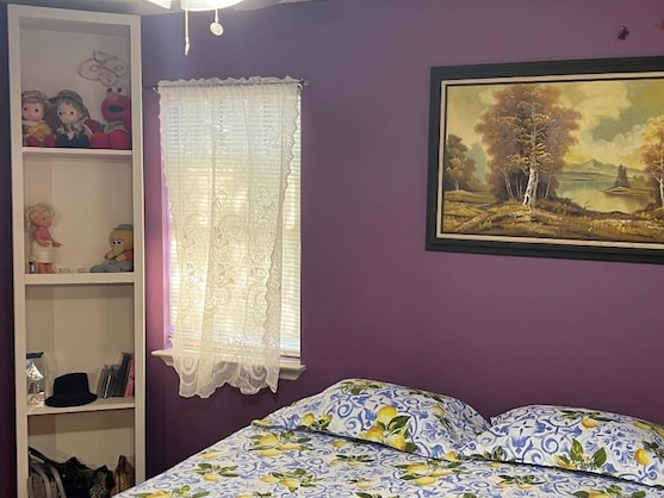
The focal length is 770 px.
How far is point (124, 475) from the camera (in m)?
3.45
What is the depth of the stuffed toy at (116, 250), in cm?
339.3
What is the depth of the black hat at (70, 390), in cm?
331.8
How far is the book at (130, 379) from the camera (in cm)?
342.0
